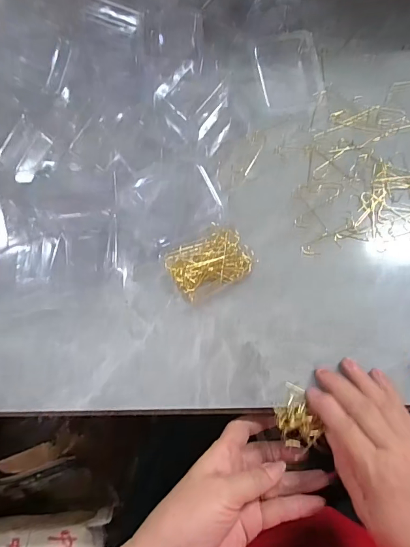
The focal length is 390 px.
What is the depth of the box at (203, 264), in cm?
36.0
